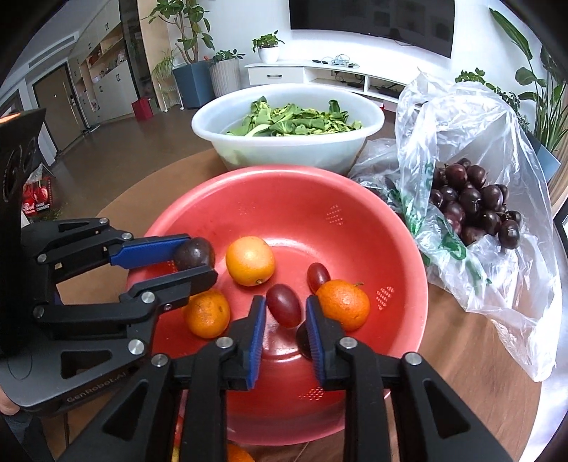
Question: Please tell me the depth of the spot at (399,111) as seen from the camera.
Answer: It's roughly 5.9 in from the lens.

Question: Estimate how far the spot at (210,223) lies from the spot at (405,234) in the physical scene.
Answer: Roughly 6.0 in.

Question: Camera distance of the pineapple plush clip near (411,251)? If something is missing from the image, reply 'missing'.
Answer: missing

Question: Give the pixel coordinates of an oval dark red fruit. If something is missing from the image, reply 'missing'.
Answer: (284,306)

